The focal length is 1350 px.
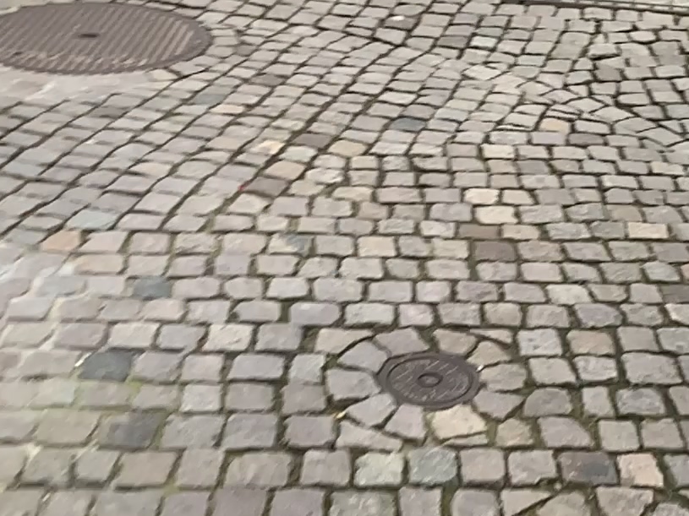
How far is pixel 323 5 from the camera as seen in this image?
15.5 feet

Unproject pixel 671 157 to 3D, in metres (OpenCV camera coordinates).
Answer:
(0.86, -0.26, 3.49)

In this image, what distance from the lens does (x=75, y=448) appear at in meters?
2.36

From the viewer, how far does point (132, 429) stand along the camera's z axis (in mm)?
2411

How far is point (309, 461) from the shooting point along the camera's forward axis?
2.33 meters

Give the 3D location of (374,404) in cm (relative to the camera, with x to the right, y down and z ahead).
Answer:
(5, 26, 248)

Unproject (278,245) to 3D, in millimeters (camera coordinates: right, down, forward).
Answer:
(-145, -28, 3028)

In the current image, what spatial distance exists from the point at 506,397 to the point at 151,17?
250cm

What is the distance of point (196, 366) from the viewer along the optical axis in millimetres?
2588

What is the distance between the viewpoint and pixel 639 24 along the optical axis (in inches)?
175

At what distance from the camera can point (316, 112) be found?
376 cm

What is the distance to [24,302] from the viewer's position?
2.80 meters

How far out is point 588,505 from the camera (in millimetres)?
2212
